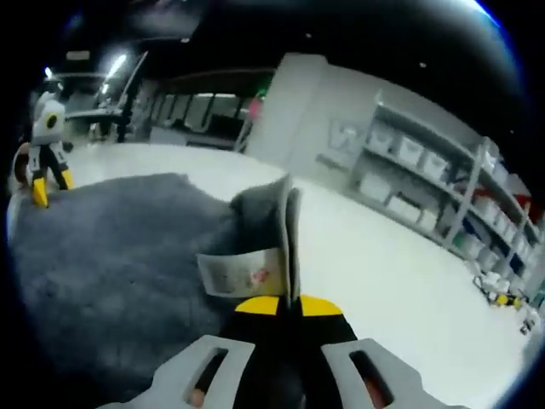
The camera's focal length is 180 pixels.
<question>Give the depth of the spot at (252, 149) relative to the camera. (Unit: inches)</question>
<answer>105.5 inches</answer>
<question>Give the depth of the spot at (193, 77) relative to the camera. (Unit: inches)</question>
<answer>137.2 inches</answer>
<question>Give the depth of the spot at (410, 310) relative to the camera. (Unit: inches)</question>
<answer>6.8 inches</answer>
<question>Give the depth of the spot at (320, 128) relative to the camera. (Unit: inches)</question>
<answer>95.1 inches</answer>
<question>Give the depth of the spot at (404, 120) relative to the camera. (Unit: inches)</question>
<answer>61.8 inches</answer>
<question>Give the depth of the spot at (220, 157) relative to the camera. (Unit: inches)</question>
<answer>29.6 inches</answer>
